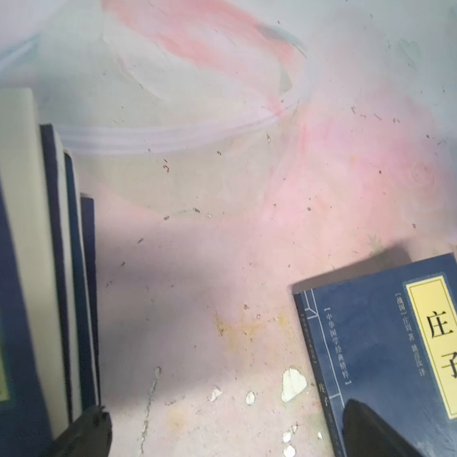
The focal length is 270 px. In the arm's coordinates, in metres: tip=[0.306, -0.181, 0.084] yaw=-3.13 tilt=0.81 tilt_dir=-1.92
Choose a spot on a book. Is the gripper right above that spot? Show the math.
Book: at (400, 353)
Where the gripper would land: (184, 378)
Offset right in the image ~ 0.146 m
Offset up in the image ~ 0.010 m
Image right, in the arm's axes = (cos(yaw), sin(yaw)) = (cos(-3.13), sin(-3.13)) = (-1.000, -0.012)
Image up, in the arm's axes = (-sin(yaw), cos(yaw)) = (0.012, -1.000)
Move = offset right * image right + offset up * image up = 0.146 * (-1.000, -0.012) + 0.010 * (0.012, -1.000) = (-0.146, -0.012) m
New position = tip + move = (0.306, -0.181) + (-0.146, -0.012) = (0.160, -0.193) m
Length of the move = sqrt((-0.146)**2 + (-0.012)**2) = 0.146 m
Lined up (within 0.02 m)? 0.146 >= 0.02, so no
